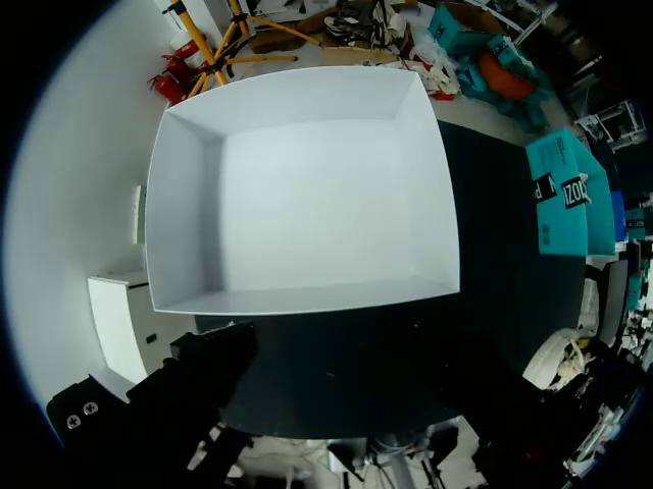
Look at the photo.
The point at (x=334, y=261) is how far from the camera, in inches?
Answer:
About 13.4 in.
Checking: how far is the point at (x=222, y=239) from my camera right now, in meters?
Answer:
About 0.339 m.
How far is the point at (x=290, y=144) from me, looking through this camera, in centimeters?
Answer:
About 33.8 cm.
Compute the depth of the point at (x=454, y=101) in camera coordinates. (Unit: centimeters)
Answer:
About 110.1 cm.
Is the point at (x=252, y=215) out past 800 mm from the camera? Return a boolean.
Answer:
False
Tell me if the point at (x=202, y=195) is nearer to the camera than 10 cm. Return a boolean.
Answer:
False
